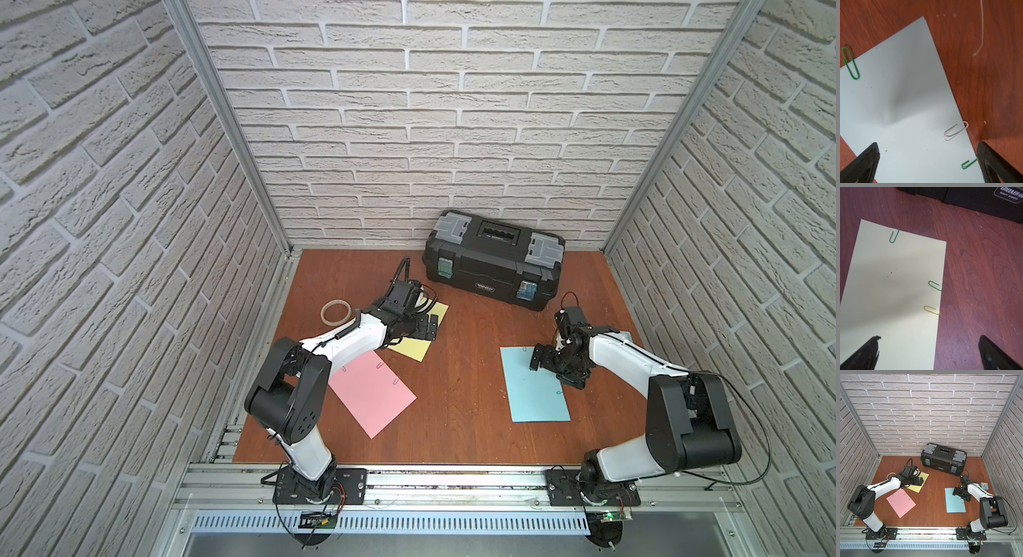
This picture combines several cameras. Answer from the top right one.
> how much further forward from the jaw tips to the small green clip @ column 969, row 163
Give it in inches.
0.3 inches
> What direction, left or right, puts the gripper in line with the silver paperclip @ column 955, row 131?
Right
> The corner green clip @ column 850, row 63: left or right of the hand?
Left
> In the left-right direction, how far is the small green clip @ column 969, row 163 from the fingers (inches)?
1.8 inches to the right
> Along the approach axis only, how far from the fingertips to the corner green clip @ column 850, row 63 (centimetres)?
3.2 centimetres
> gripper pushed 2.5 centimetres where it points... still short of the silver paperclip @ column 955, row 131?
No
